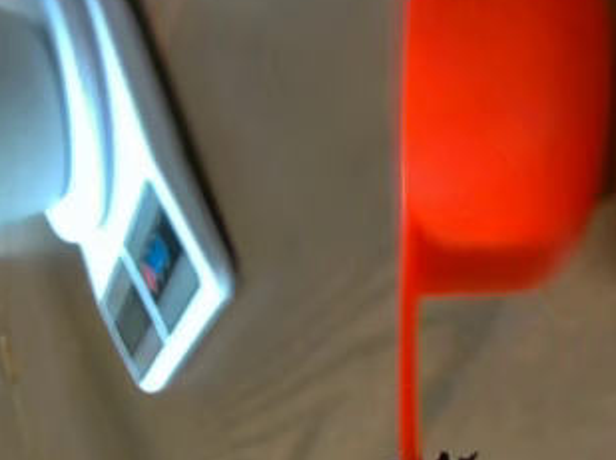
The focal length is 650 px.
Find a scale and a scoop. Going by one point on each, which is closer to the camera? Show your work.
Scale: pixel (128, 214), depth ≈ 31.3 cm
Scoop: pixel (505, 46), depth ≈ 8.8 cm
Depths: 8.8 < 31.3
Answer: scoop
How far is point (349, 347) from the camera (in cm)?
22.4
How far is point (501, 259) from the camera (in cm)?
9.7
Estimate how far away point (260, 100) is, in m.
0.240
